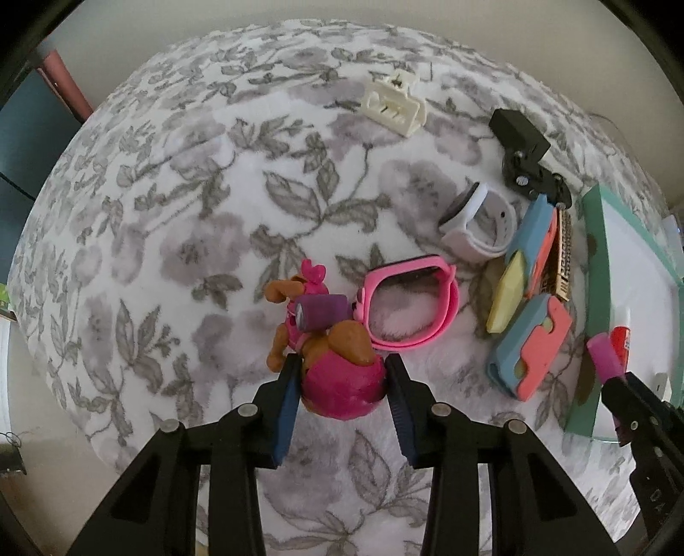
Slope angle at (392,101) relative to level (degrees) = 79
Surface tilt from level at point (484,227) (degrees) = 1
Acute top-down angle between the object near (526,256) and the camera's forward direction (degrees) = 42
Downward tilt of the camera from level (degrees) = 73
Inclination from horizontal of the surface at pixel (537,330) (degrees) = 17
